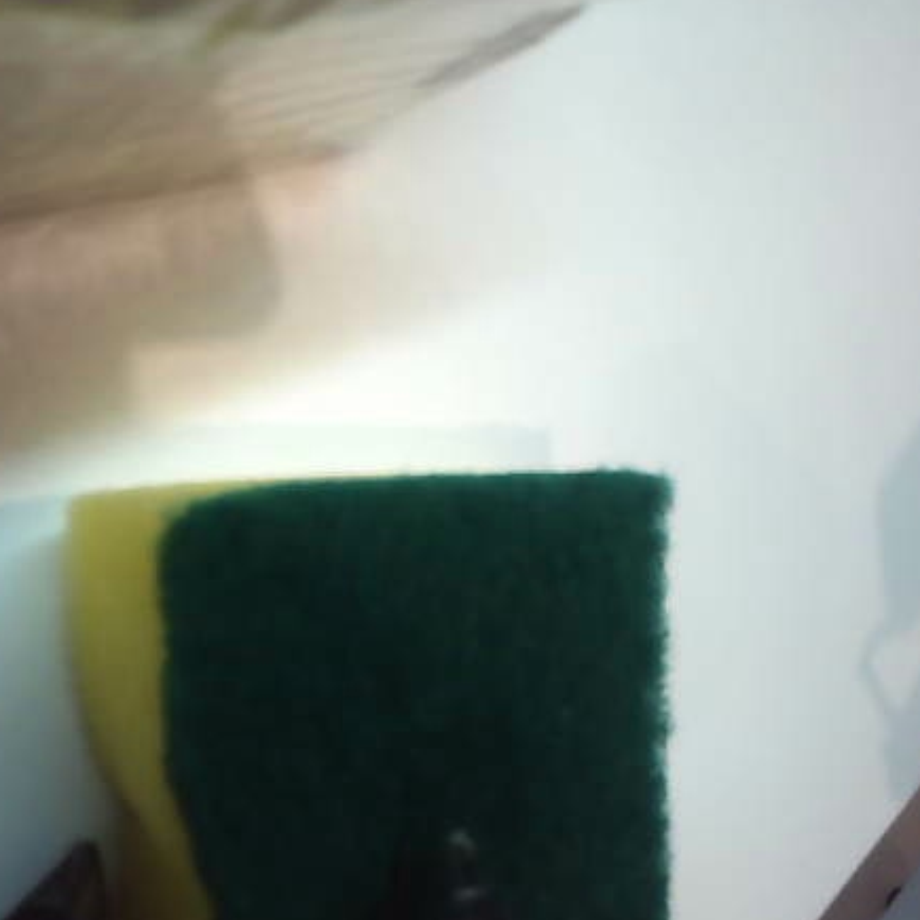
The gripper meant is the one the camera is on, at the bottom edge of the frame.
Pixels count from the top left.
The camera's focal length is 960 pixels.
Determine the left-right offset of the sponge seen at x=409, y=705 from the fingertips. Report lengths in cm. 1.4 right
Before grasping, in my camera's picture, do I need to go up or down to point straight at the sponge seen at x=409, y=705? up
